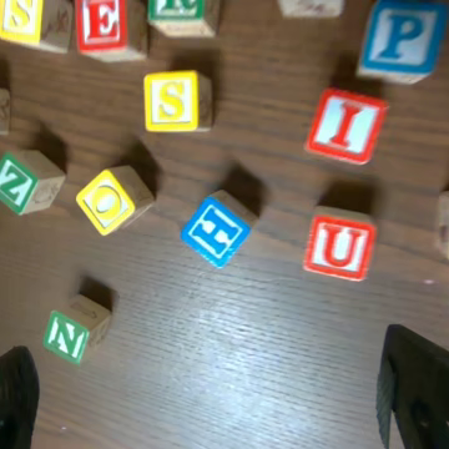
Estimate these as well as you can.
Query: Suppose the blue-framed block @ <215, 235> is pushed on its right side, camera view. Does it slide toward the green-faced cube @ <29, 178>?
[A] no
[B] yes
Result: B
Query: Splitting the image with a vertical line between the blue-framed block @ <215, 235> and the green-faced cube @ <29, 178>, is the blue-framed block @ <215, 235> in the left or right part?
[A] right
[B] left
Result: A
